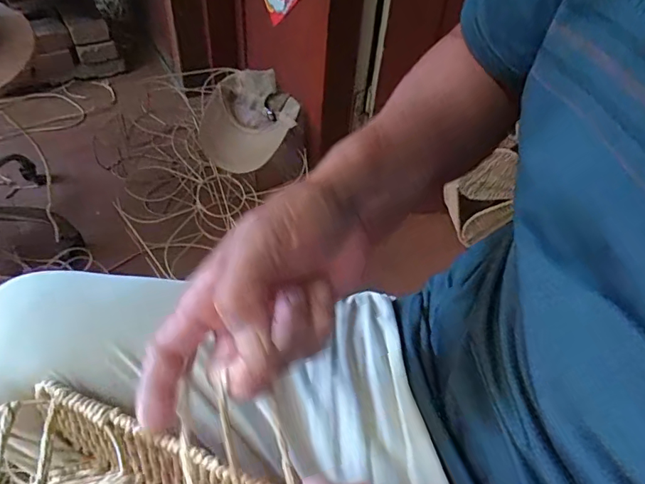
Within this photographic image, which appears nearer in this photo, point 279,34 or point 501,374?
point 501,374

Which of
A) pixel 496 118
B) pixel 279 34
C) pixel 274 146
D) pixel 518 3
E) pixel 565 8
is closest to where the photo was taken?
pixel 565 8

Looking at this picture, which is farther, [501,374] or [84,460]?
[84,460]

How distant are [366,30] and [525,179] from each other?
0.659m

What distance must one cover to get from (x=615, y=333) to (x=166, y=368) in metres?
0.226

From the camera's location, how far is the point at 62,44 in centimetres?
124.7

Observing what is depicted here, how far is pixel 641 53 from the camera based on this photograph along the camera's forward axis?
0.228 meters

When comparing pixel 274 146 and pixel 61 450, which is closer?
pixel 61 450

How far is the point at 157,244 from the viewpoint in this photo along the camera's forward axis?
968 millimetres

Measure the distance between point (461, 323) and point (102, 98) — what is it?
4.350ft

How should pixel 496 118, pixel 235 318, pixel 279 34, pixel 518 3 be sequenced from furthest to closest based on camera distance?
pixel 279 34
pixel 496 118
pixel 518 3
pixel 235 318

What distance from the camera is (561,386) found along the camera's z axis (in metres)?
0.256

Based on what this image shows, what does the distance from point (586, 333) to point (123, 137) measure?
109.5 centimetres

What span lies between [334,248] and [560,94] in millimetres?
150

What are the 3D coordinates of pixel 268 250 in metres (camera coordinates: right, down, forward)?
(-0.027, 0.004, 0.239)

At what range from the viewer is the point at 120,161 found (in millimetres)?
1144

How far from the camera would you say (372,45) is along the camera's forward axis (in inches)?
34.38

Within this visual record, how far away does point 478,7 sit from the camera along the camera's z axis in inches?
14.66

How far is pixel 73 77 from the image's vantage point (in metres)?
1.292

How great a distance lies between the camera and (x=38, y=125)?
1.175 metres

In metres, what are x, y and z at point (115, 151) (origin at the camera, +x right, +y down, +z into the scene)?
(-0.488, -0.214, 1.125)

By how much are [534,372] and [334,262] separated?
125mm

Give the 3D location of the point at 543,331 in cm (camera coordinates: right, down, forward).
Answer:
(12.1, 4.9, 27.2)
